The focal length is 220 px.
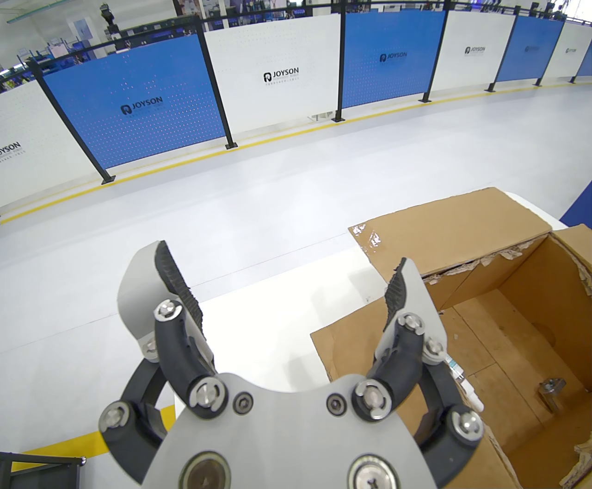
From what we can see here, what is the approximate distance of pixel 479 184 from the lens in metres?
1.765

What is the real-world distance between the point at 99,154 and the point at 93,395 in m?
2.391

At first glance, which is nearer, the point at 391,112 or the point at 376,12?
the point at 376,12

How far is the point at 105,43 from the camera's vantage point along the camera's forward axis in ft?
5.653

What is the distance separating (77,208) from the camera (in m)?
2.133

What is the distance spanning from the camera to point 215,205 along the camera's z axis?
1895 millimetres

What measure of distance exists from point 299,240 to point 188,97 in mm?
1983

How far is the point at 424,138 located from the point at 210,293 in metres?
2.654

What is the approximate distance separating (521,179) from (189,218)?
2.841 meters

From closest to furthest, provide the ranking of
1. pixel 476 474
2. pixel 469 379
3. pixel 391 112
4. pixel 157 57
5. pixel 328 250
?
1. pixel 476 474
2. pixel 469 379
3. pixel 328 250
4. pixel 157 57
5. pixel 391 112

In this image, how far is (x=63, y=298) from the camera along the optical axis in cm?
142.2

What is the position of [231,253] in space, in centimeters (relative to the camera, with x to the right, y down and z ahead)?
(-37.9, 2.4, 152.1)

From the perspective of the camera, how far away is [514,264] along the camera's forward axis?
0.356 meters

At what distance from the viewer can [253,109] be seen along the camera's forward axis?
8.142ft

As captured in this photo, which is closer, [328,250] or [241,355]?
[241,355]

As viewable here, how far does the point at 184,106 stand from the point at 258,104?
79.3 centimetres

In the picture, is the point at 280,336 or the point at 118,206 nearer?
the point at 280,336

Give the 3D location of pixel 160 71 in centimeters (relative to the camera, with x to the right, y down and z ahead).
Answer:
(-120.2, -168.8, 199.2)

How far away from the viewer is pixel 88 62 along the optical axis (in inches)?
69.21

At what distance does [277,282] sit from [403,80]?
11.787ft

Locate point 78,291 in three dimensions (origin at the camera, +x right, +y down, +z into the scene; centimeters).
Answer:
(-143.5, 28.7, 144.7)

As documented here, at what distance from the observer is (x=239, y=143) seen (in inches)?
105.18

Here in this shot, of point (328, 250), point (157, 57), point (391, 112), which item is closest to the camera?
point (328, 250)
